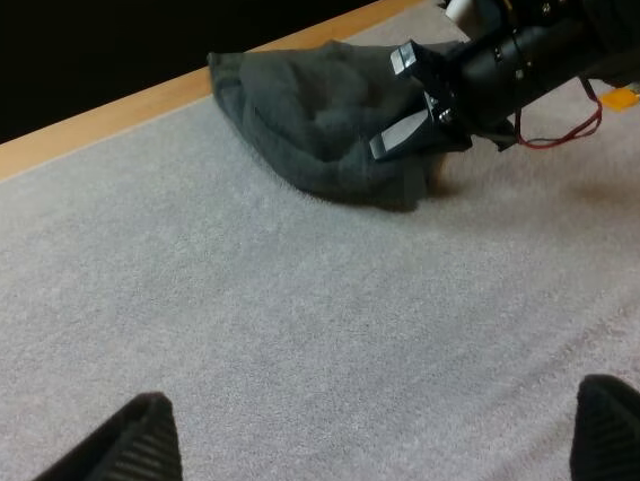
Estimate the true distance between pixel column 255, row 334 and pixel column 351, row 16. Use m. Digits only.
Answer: 0.501
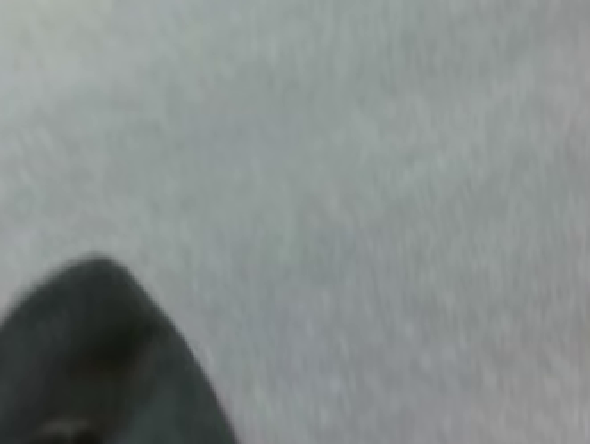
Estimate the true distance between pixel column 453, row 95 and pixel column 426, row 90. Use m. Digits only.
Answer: 0.015
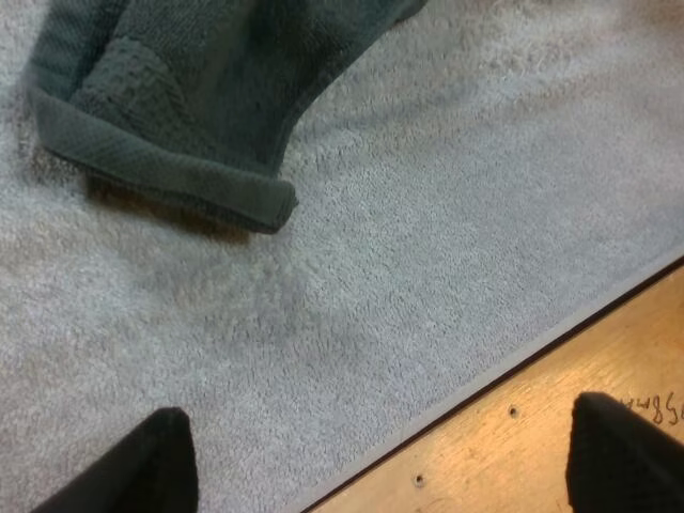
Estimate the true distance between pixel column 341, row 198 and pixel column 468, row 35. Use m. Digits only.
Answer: 0.143
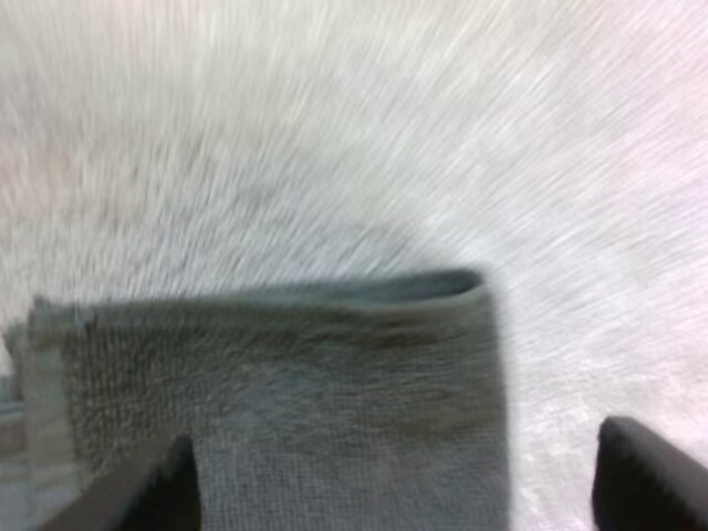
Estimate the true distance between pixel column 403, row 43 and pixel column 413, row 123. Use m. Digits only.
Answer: 0.025
